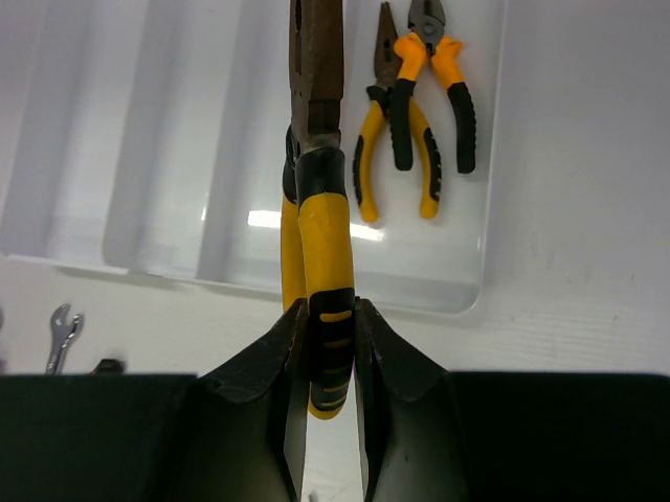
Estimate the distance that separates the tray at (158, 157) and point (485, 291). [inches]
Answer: 10.6 inches
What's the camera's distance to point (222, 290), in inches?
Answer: 12.1 inches
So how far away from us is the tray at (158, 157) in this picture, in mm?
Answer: 335 millimeters
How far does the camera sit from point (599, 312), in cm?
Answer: 23.9 centimeters
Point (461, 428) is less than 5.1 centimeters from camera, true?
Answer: yes
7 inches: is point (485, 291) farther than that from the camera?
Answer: yes
